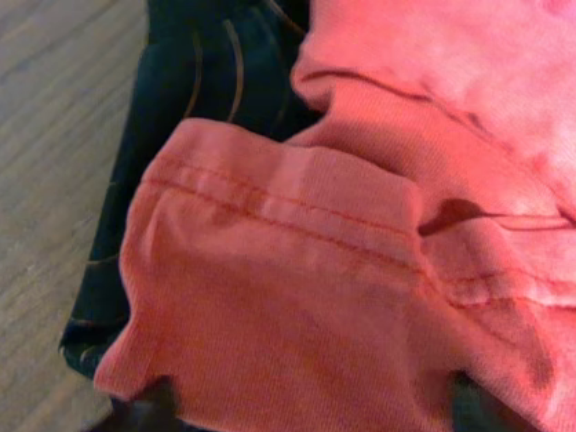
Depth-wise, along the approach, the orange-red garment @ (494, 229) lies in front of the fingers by two centimetres.
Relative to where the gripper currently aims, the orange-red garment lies four centimetres to the right and three centimetres up.
